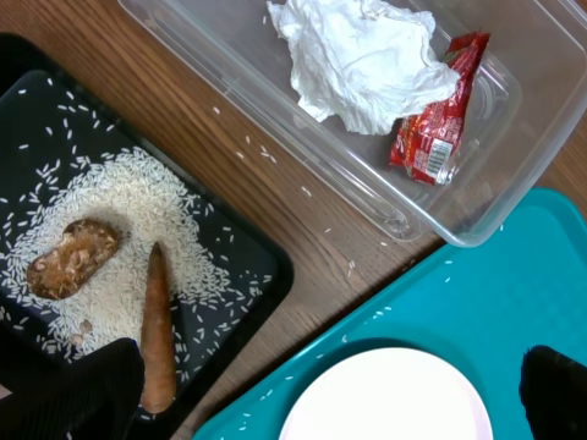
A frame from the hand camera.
Does the point at [195, 88] lie beyond 21 cm of the camera? Yes or no?
Yes.

What is the Euclidean distance between the point at [195, 88] and the point at [415, 169]? (Unit: cm)
Around 19.2 cm.

The point at [415, 169] closer than 13 cm to the lens? Yes or no?
No.

So how far away from us is the point at [355, 182] in this picture? (Unit: cm)
Around 34.0 cm.

70 cm: is the point at [418, 139] farther than that from the camera? Yes or no?
No.

Work out how far the point at [99, 286] is from the camera's viewpoint. (Unit: cm)
Around 32.0 cm.

Give me the depth of the point at [124, 248]. (Unit: cm)
Around 32.2 cm.

